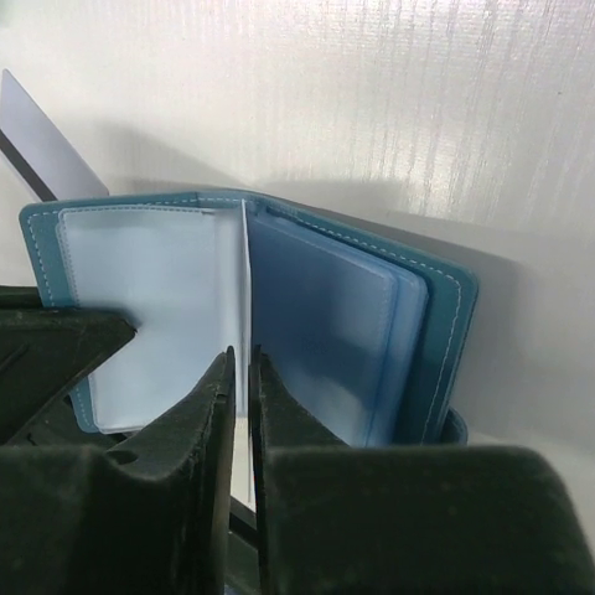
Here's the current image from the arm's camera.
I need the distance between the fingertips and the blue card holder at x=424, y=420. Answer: 2.1 in.
